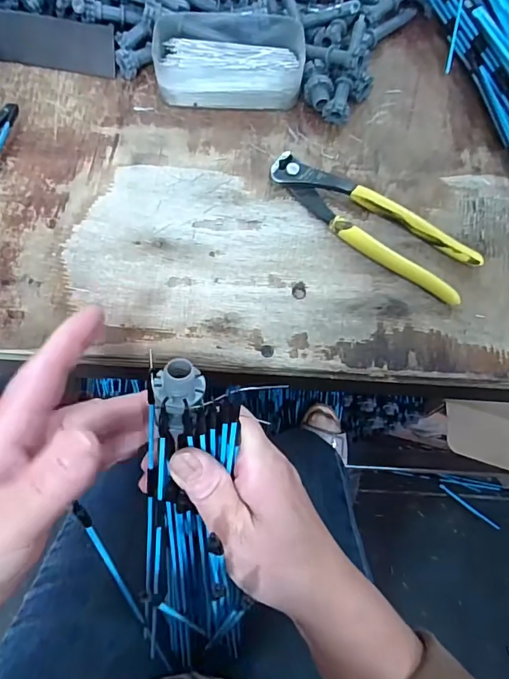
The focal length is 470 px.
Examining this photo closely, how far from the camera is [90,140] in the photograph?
0.375 metres

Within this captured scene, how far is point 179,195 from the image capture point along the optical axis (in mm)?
359

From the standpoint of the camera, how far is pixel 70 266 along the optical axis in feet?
1.086

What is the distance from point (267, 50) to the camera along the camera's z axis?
0.400 m

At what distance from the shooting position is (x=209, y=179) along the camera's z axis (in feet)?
1.199

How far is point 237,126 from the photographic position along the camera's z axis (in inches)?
15.30

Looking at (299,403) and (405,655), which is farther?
(299,403)

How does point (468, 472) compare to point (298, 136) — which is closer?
point (298, 136)

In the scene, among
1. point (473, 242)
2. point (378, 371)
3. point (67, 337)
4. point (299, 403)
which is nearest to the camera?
point (67, 337)

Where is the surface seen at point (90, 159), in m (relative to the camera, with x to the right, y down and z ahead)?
(-0.129, -0.141, 0.368)

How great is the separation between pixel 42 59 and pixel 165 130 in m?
0.135

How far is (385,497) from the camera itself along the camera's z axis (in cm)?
102.2

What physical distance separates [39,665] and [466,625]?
90.9 centimetres

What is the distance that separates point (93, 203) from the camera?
1.156 feet

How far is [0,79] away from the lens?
39.4 centimetres

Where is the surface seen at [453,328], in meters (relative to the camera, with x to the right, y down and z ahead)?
(0.138, -0.007, 0.327)

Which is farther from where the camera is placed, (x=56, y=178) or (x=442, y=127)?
(x=442, y=127)

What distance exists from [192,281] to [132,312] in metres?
0.047

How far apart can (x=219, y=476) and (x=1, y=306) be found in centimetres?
19.8

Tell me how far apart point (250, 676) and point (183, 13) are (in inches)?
21.07

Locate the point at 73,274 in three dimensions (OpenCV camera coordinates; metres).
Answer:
(-0.127, -0.045, 0.329)

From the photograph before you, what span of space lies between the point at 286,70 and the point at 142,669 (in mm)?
494

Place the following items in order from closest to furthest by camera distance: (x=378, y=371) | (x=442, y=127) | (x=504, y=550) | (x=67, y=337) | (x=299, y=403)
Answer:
(x=67, y=337) < (x=378, y=371) < (x=442, y=127) < (x=299, y=403) < (x=504, y=550)
